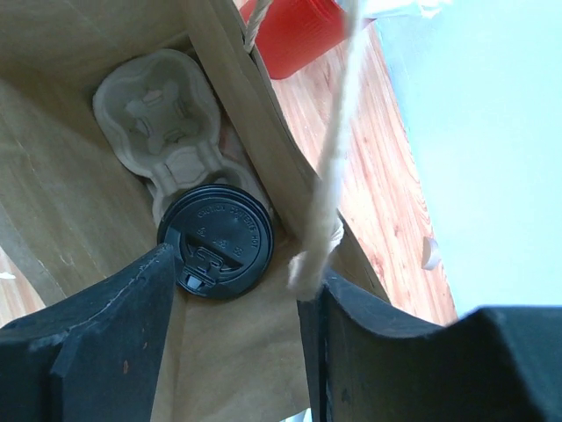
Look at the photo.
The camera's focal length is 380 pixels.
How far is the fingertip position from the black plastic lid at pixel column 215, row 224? approximately 5.1 inches
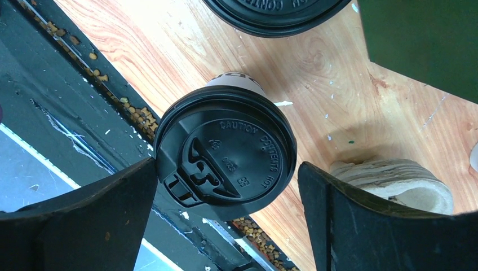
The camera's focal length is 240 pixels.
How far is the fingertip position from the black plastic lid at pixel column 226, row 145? approximately 0.7 inches
